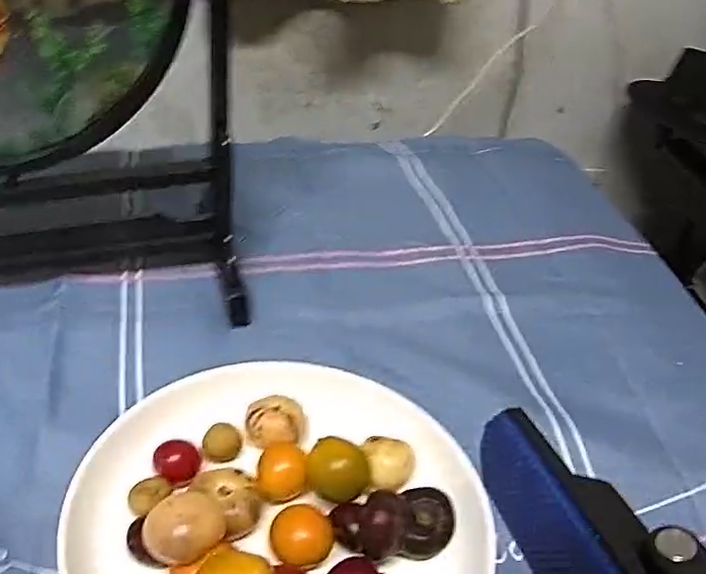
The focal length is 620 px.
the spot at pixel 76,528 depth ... 12.4 inches
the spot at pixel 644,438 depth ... 17.4 inches
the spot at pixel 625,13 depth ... 47.2 inches
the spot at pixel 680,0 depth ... 47.5 inches
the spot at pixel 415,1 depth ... 42.7 inches
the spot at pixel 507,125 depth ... 50.7 inches
